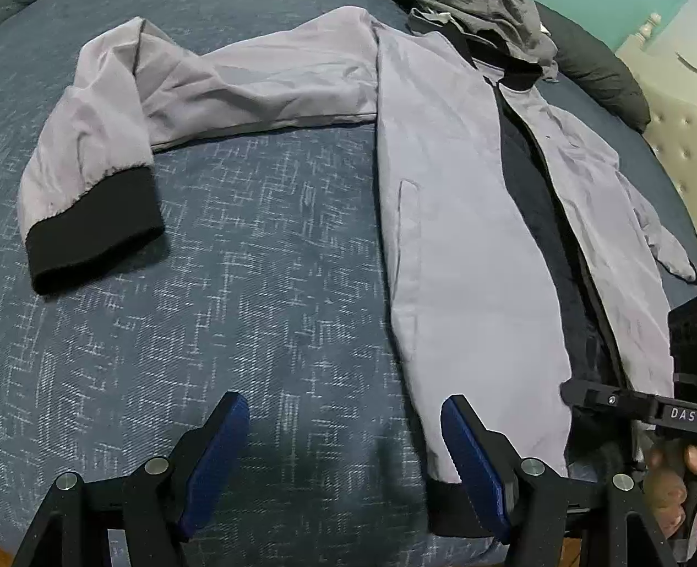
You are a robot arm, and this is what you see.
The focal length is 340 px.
Question: How far off is the grey jacket at (458, 238) from the spot at (556, 289) (centimetres)? Reply in plain English.
Answer: That's roughly 12.8 cm.

Question: what is distance of the grey jacket at (458, 238) to the camera
Give it in centimetres. Reply in plain English.
Answer: Maybe 25.4 cm.

Question: How far would I have to move to get from the spot at (188, 46) to the blue bedspread at (244, 316) in a straight line (centimetres)? Reply in plain English.
Answer: Estimated: 33.5 cm.

Question: Does the spot at (315, 243) fall at a range of less than 10 cm from the camera? True or false?
Answer: False.

Question: From the camera, how far is the blue bedspread at (244, 316) (centimetres)? Reply in plain English.
Answer: 18.4 cm.

Question: The spot at (246, 374) nearer to the lens than the spot at (358, 59)? True or false?
Answer: True.

Question: From this vantage point, how far off is the spot at (192, 514) (centimetres)? Reply in plain English.
Answer: The spot at (192, 514) sits about 5.8 cm away.

Question: what is distance of the spot at (556, 289) to the camera
Give it in centimetres. Reply in plain English.
Answer: It's about 28.7 cm away.

